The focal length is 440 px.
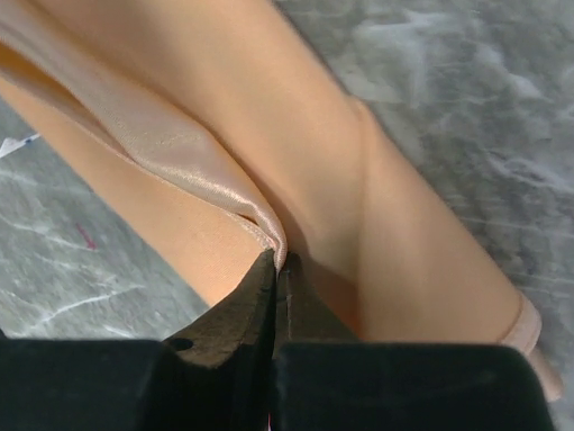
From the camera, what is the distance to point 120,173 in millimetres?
151

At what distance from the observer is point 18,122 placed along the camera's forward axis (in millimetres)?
185

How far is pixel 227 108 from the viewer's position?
121 millimetres

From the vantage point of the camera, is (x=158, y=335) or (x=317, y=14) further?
(x=158, y=335)

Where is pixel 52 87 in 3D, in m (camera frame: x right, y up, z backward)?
(-0.074, 0.040, -0.138)

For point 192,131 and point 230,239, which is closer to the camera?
point 192,131

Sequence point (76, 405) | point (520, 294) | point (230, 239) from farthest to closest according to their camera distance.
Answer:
point (230, 239) → point (520, 294) → point (76, 405)

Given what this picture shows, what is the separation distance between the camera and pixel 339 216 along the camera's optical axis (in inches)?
4.81

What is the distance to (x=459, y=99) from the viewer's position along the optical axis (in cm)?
11.0

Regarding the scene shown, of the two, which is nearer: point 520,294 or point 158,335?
point 520,294

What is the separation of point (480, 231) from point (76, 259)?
17.9cm

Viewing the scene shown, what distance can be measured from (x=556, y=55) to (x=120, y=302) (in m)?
0.198

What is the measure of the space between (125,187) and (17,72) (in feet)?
0.158

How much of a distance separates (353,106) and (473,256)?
5.1 centimetres

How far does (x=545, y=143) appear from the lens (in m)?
0.107

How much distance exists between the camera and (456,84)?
0.109 metres

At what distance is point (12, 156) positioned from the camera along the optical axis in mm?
197

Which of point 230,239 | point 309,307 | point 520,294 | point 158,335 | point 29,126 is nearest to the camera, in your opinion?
point 309,307

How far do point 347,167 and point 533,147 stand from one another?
0.152ft

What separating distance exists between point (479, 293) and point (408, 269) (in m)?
0.020

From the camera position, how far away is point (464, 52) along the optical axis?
4.14 inches

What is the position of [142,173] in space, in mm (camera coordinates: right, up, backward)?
(-48, 14, -146)

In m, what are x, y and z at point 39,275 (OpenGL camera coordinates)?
(-0.130, -0.031, -0.233)
